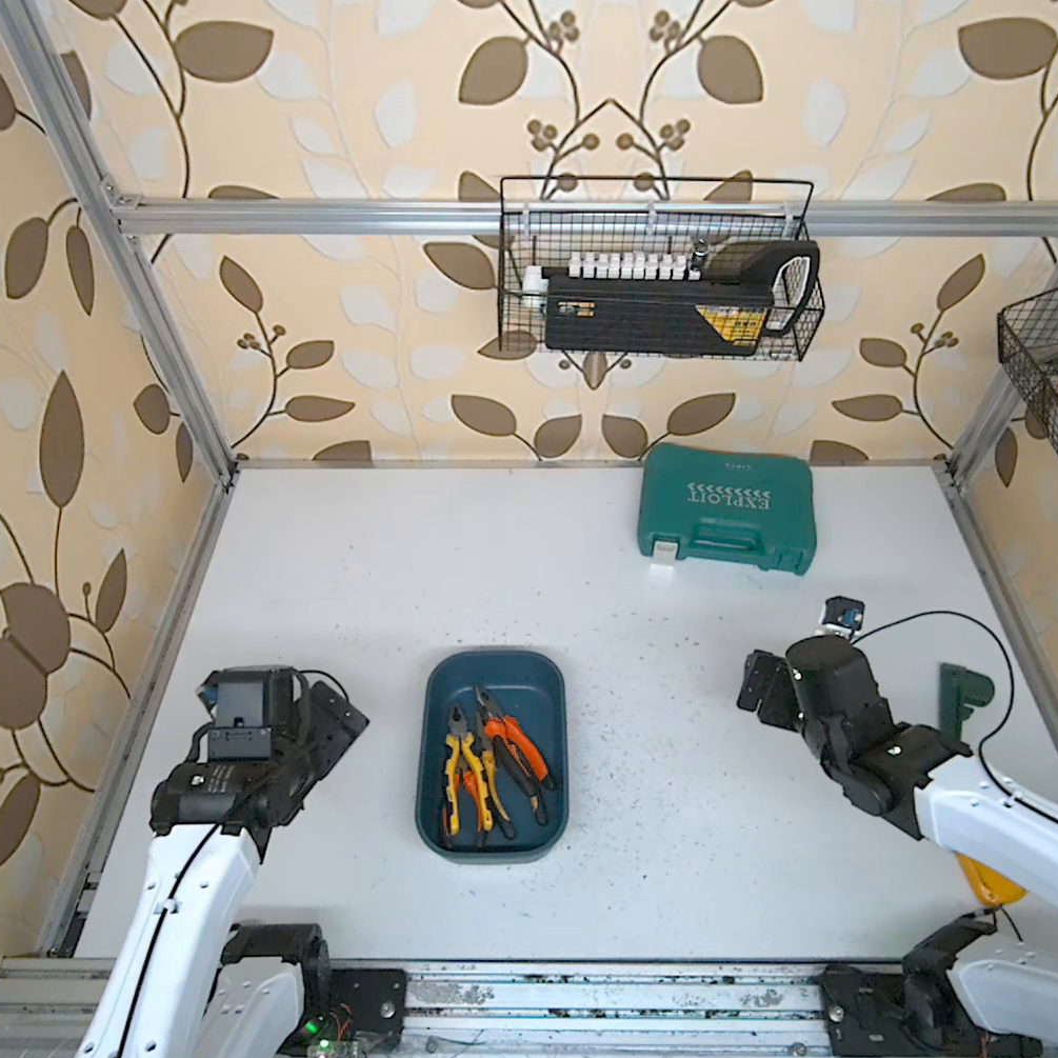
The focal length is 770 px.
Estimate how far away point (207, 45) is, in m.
0.813
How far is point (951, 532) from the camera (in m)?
1.156
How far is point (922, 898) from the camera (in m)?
0.824
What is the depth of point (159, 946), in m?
0.469
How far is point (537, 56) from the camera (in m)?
0.821
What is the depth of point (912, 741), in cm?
63.5
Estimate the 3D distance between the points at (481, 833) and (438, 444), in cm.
62.5
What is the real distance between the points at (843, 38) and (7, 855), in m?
1.205
